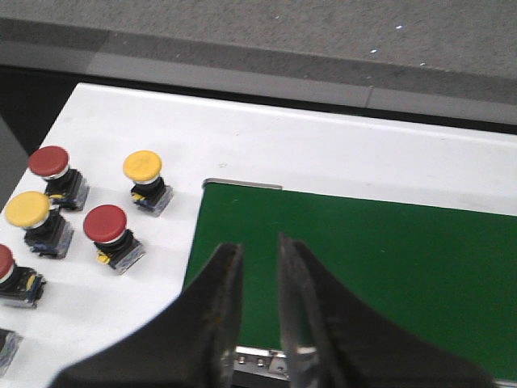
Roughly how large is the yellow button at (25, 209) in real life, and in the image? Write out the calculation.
True size ≈ 3.7 cm
Endpoints: (6, 209), (48, 209)
Size in the image = 48 − 6 = 42 px
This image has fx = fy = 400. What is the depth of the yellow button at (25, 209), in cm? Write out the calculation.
Depth = focal length × true size ÷ size in the image = 400 × 3.7 ÷ 42 = 35.2 cm
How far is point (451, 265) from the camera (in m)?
0.35
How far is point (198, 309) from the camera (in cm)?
7.7
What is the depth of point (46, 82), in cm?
59.4
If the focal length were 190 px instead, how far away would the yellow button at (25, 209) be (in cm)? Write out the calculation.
Depth = focal length × true size ÷ size in the image = 190 × 3.7 ÷ 42 = 16.7 cm
